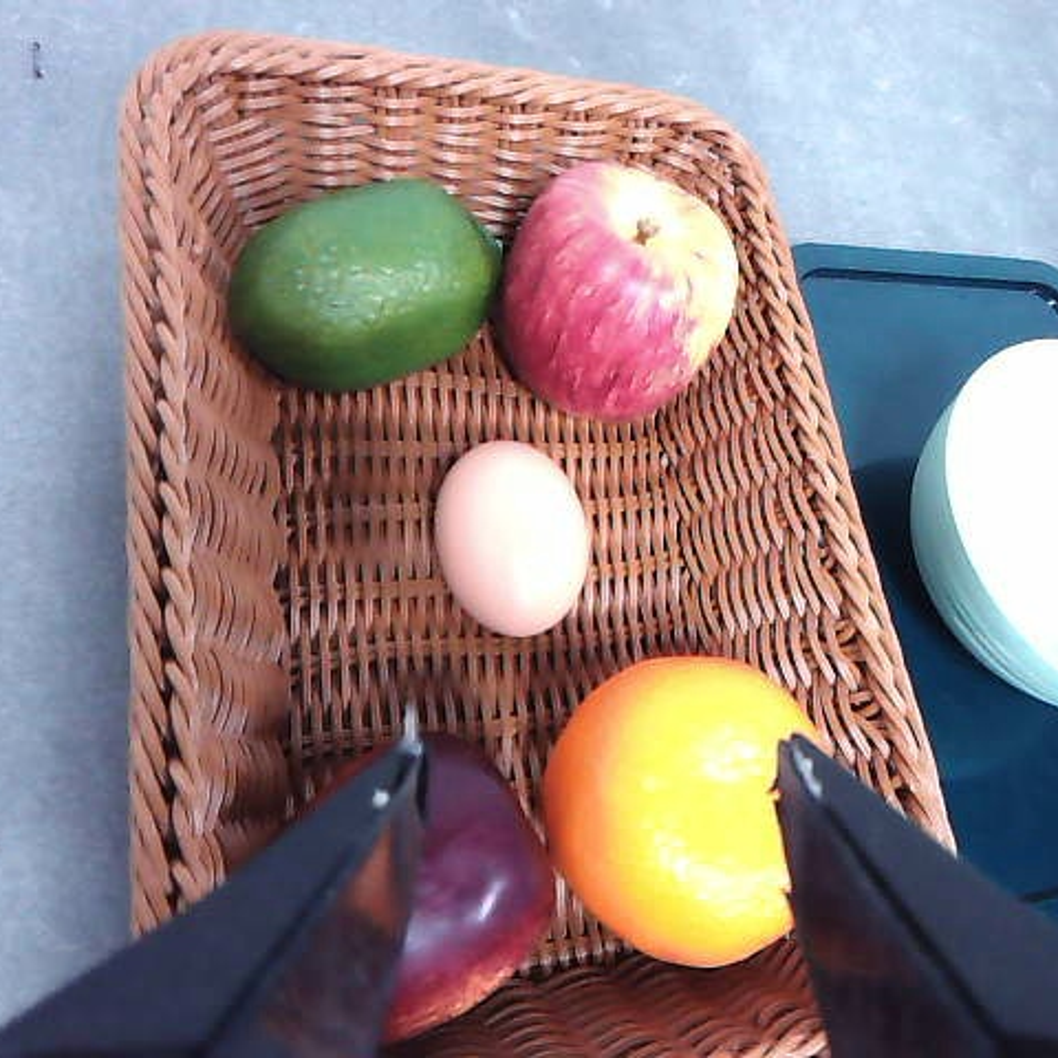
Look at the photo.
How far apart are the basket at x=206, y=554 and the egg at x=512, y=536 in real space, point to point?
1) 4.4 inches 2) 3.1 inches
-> 2
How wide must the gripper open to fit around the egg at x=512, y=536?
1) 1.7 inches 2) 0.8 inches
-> 1
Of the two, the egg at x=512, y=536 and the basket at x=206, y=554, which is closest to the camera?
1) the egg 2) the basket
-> 2
